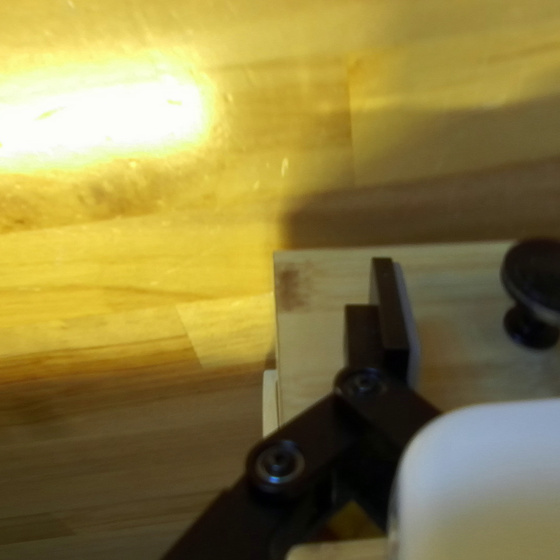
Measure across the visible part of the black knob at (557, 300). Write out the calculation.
True size: about 2.9 cm
Edge pixels: (557, 240), (557, 340)
Size in pixels = 340 - 240 = 100 px
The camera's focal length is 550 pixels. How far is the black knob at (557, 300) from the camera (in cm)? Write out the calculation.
Distance from the camera = focal length * true size / size in pixels = 550 * 2.9 / 100 = 15.9 cm
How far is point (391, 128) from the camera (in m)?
0.168
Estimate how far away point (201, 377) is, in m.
0.256
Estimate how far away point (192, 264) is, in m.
0.201
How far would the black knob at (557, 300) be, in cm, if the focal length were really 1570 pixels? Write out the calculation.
Distance from the camera = focal length * true size / size in pixels = 1570 * 2.9 / 100 = 45.5 cm
